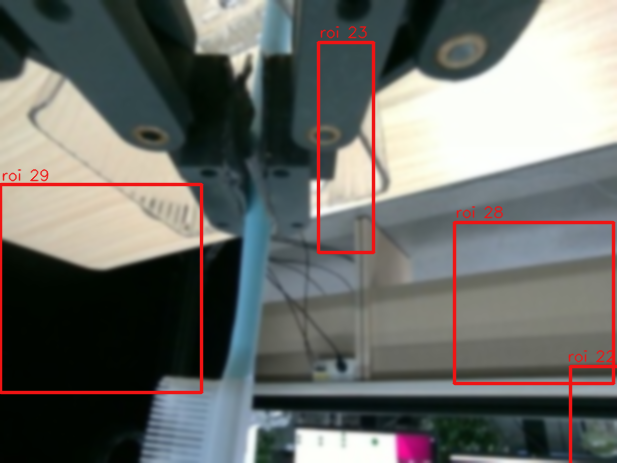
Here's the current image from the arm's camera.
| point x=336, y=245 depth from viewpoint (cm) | 204 |
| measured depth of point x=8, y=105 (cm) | 30 |
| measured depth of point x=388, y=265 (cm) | 188 |
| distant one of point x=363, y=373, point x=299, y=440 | point x=299, y=440 |
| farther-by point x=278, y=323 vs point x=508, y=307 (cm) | 32 |
